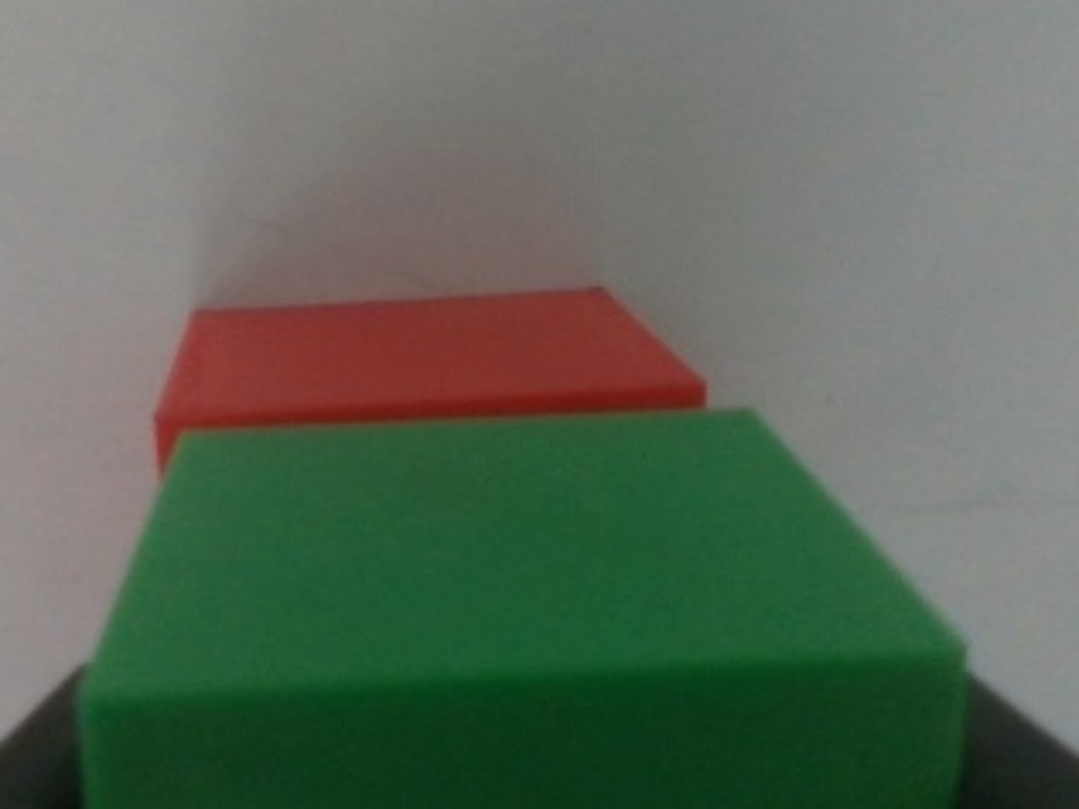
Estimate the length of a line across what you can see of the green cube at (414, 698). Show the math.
Real size ~ 5.5 cm
Opposite edges: (80, 698), (961, 698)
Size in the image = 961 - 80 = 881 px
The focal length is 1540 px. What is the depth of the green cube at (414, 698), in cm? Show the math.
Distance from the camera = focal length * real size / size in the image = 1540 * 5.5 / 881 = 9.6 cm
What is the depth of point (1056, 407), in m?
0.20
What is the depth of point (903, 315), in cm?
19.7
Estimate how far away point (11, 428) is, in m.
0.18
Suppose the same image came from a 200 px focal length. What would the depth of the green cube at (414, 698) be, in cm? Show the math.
Distance from the camera = focal length * real size / size in the image = 200 * 5.5 / 881 = 1.2 cm
